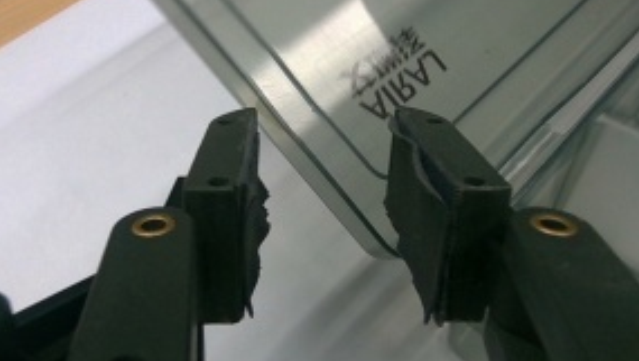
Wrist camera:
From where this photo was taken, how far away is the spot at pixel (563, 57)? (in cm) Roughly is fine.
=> Looks like 12 cm.
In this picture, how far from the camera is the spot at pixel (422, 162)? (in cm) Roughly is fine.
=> That's 9 cm.
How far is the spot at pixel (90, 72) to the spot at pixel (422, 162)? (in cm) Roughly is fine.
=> Estimated: 17 cm.
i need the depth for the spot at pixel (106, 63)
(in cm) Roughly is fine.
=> Maybe 21 cm.
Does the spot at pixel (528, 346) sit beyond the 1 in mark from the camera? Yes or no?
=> yes
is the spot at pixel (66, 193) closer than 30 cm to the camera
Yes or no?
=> yes
